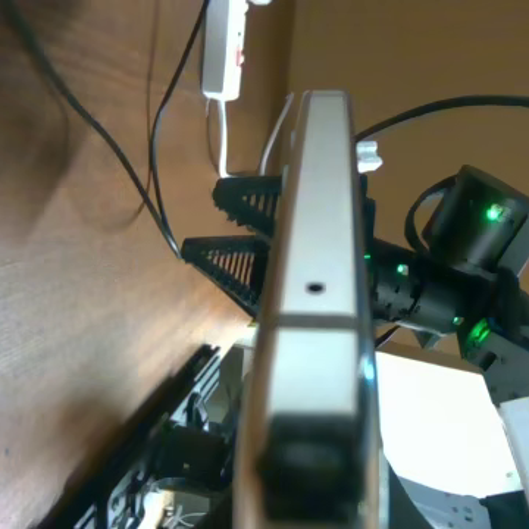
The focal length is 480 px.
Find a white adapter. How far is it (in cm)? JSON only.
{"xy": [224, 58], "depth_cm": 49.7}
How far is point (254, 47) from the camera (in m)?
0.651
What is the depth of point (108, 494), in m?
0.393
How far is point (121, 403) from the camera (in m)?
0.439
